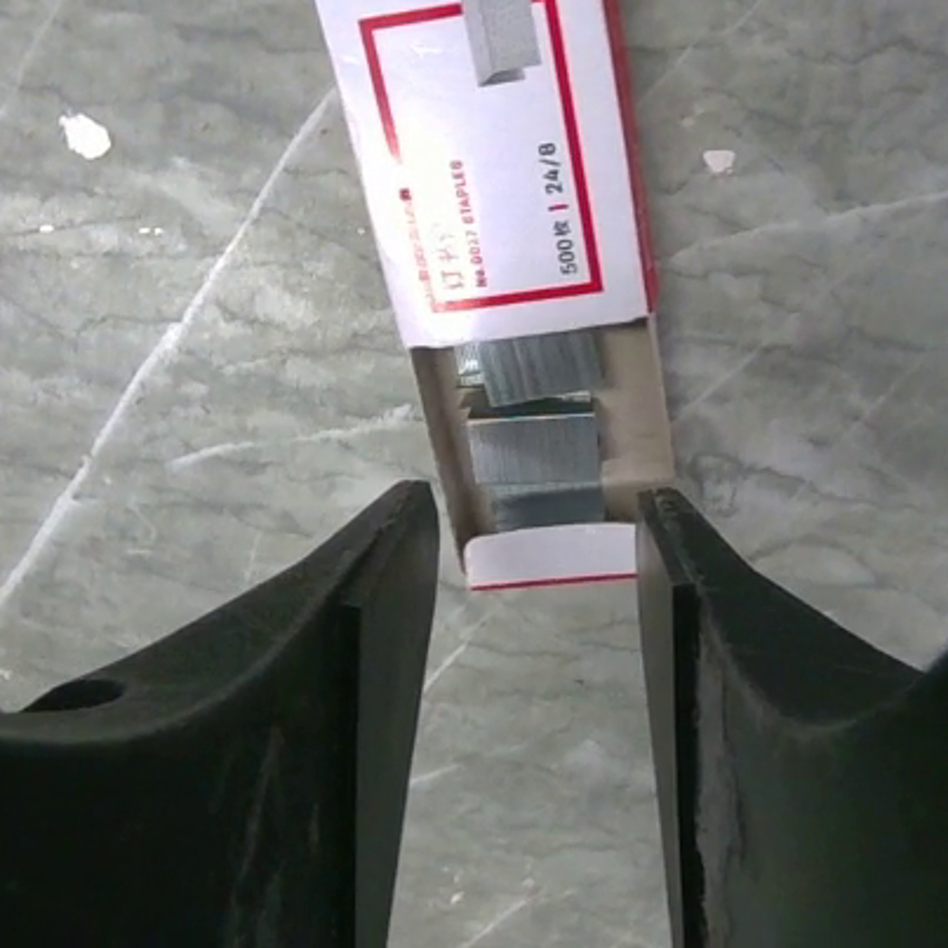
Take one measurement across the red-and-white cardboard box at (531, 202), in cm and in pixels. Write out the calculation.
Physical span ≈ 3.9 cm
Endpoints: (372, 225), (640, 187)
Apparent span = √((640 - 372)² + (225 - 187)²) = 271 px
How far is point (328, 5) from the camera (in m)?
0.135
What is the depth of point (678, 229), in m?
0.158
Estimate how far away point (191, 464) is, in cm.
18.2
